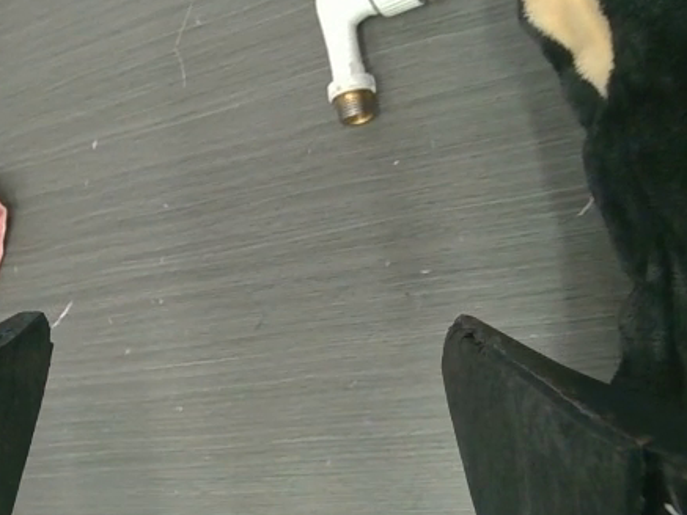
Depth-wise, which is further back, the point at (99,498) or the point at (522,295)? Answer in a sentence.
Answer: Checking the point at (99,498) against the point at (522,295), the farther from the camera turns out to be the point at (99,498).
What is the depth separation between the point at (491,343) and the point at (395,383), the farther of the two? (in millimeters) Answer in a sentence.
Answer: Taking the point at (491,343) as the reference, the point at (395,383) is farther away by 262 millimetres.
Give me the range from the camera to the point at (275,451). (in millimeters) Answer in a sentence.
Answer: Looking through the camera, the point at (275,451) is about 408 millimetres away.
